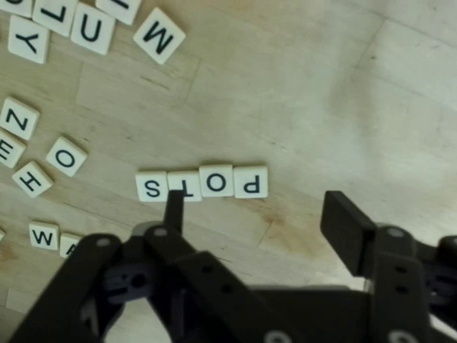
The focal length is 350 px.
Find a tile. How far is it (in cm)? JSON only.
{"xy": [159, 37], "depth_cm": 16.4}
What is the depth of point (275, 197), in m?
0.20
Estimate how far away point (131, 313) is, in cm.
26.2
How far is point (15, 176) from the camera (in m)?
0.21
